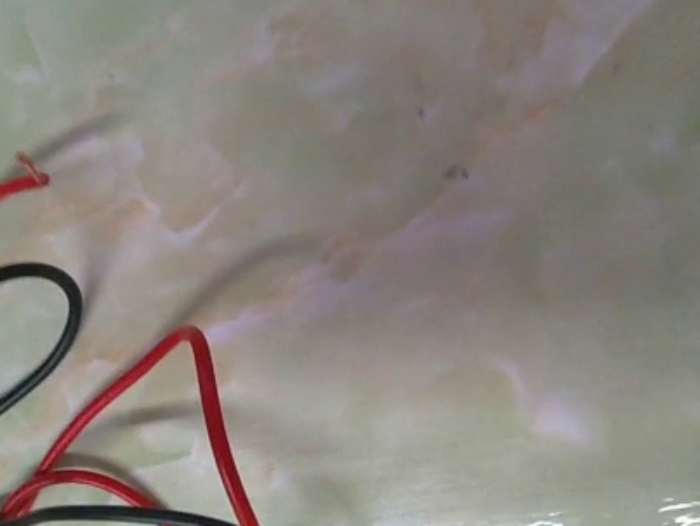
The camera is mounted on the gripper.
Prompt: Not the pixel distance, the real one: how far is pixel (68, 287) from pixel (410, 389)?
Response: 84 millimeters

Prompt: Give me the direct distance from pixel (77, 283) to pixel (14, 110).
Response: 44 millimeters

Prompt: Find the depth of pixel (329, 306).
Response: 150 millimeters

